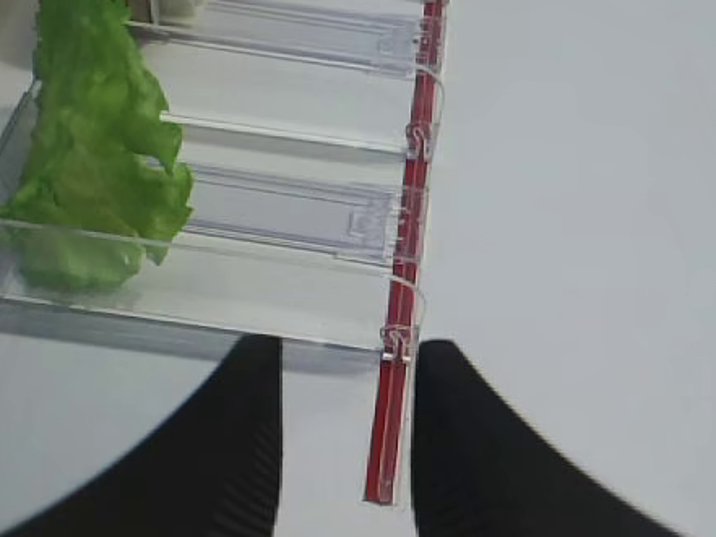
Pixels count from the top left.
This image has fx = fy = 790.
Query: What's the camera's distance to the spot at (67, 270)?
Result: About 30.3cm from the camera.
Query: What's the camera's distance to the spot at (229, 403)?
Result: About 9.6cm from the camera.
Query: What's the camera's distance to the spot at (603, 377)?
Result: About 32.0cm from the camera.
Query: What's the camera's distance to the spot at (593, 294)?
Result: About 34.1cm from the camera.
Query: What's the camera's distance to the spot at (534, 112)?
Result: About 39.7cm from the camera.
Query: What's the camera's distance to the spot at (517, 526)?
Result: About 7.1cm from the camera.
